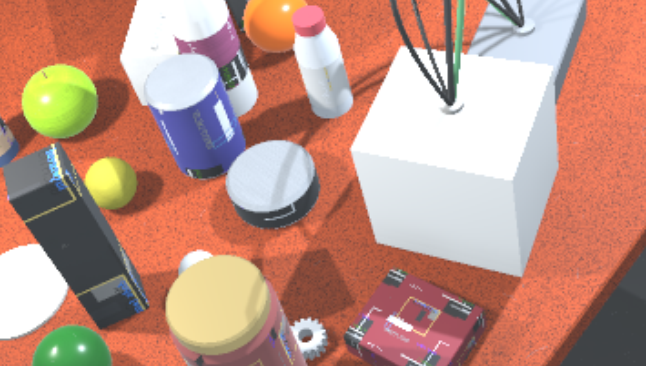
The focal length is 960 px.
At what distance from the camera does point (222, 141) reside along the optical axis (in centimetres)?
91.7

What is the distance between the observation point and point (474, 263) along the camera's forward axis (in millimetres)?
824

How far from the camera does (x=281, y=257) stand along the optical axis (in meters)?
0.87

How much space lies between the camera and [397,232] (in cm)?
83.3

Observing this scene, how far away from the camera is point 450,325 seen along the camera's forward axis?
2.522ft

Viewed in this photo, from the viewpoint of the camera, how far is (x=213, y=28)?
0.91 metres

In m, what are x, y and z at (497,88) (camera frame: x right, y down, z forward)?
(0.137, -0.075, 0.770)

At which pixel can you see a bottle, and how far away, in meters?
[321,64], 0.910 meters

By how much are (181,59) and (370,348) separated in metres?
0.33

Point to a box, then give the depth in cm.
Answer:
(75, 233), 76.6 cm

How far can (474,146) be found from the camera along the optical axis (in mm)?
738

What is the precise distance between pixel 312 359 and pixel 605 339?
38.18 inches

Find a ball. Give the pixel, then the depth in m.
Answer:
(111,183), 0.912 m

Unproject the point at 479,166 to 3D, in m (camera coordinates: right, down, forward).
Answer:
(0.115, -0.013, 0.725)

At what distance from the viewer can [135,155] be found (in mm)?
991
